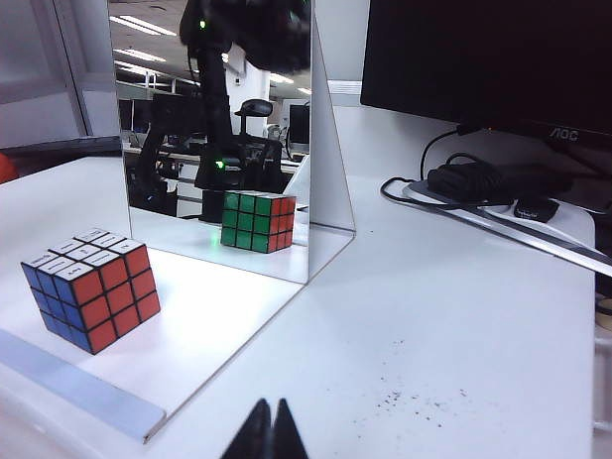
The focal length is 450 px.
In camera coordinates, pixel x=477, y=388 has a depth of 256 mm.
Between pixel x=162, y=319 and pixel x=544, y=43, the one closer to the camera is pixel x=162, y=319.
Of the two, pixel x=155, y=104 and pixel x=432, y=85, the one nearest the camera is pixel x=155, y=104.
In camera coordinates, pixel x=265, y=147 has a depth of 357 mm.
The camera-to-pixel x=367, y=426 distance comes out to 237 mm.
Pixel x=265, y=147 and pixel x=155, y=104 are 102 mm apart.
